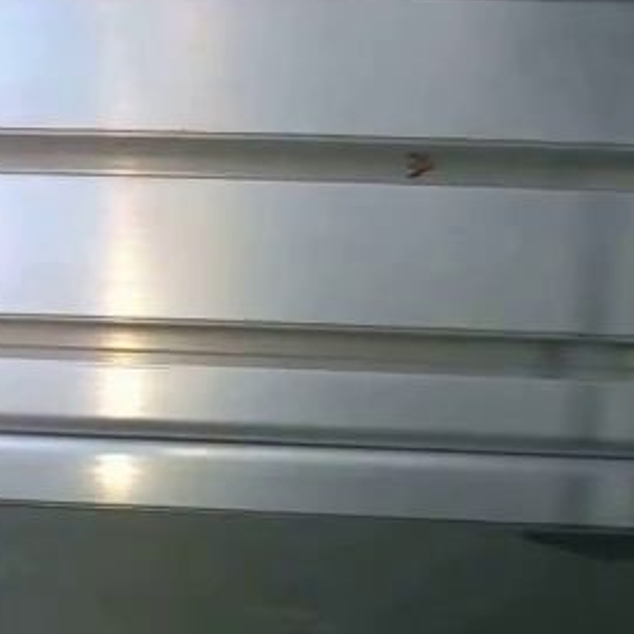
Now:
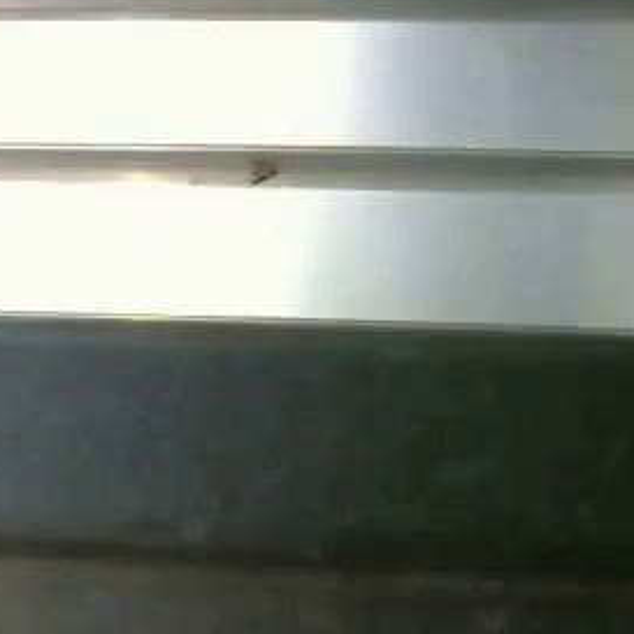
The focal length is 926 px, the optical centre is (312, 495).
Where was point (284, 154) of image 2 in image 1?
[449, 146]
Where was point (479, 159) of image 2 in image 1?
out of view
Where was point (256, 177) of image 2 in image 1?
[413, 171]
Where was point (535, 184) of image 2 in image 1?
out of view
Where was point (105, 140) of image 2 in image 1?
[252, 128]
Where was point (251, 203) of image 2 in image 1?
[413, 200]
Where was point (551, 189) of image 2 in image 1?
out of view
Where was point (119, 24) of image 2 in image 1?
out of view
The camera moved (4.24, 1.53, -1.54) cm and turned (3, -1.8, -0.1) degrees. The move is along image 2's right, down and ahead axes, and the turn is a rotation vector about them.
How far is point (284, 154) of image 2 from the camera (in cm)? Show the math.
Match in image 1: (449, 146)
Lens distortion: small
Without the rotation = (449, 146) rotated by (-3, 1.8, 0.1) degrees = (477, 199)
Parallax in x = 477 − 284 = 193 px
Pixels from centre = 477 − 312 = 165 px
Depth = (focal length × move right − pixels from centre × move ahead) ÷ parallax = (926 × 4.24 − 165 × (-1.54)) ÷ 193 = (3926.24 − (-254.1)) ÷ 193 = 4180.34 ÷ 193 = 21.7 cm
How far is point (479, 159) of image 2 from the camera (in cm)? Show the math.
Match in image 1: out of view, so can't triangulate
Depth ≈ 21.1 cm
